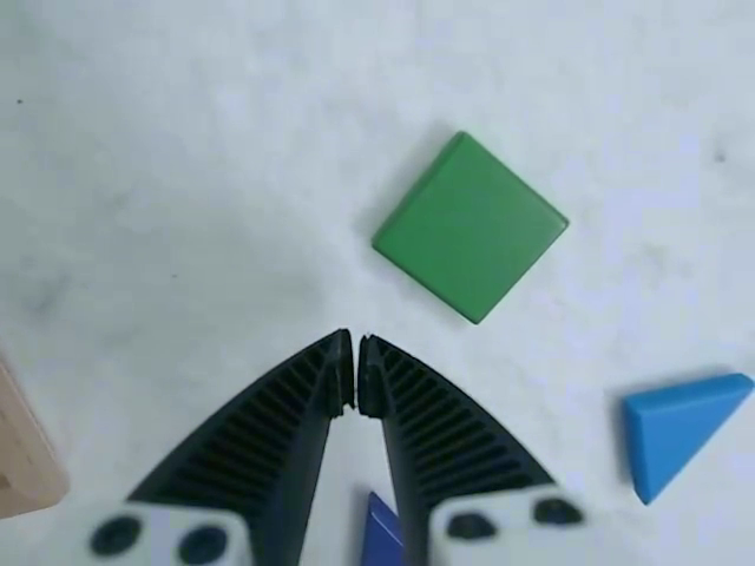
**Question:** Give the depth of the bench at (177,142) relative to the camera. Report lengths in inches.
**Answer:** approximately 5.5 in

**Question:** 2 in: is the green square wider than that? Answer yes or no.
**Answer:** no

